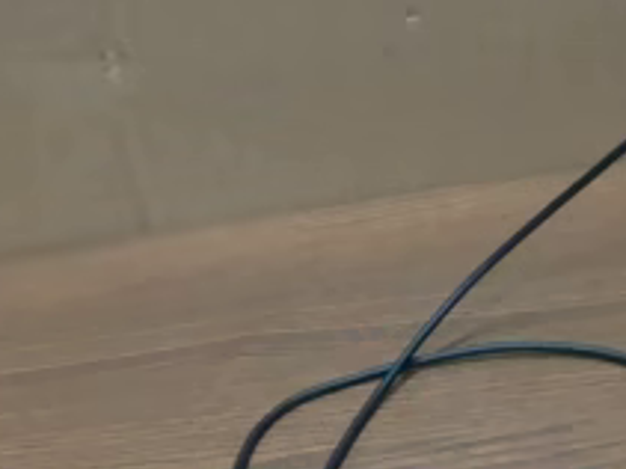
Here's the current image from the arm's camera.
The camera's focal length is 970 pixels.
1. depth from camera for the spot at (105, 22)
It's about 0.601 m away.
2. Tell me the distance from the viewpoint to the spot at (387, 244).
I'd say 0.572 m.
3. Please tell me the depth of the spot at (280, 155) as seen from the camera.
0.631 m, roughly.
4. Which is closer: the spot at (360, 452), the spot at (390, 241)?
It's the spot at (360, 452).
